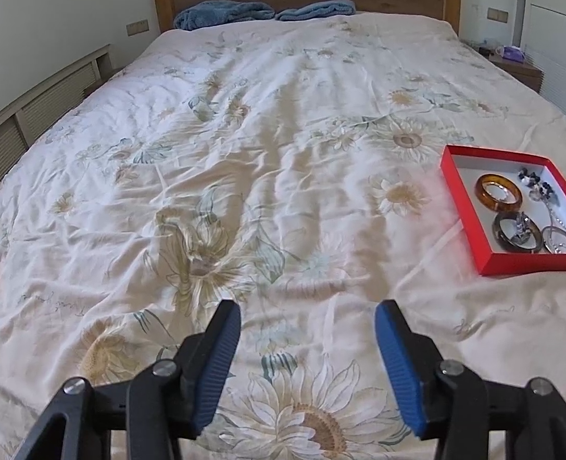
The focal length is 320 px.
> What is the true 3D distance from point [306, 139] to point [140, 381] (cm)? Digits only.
50.6
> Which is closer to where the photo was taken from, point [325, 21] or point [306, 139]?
point [306, 139]
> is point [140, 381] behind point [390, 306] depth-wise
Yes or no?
no
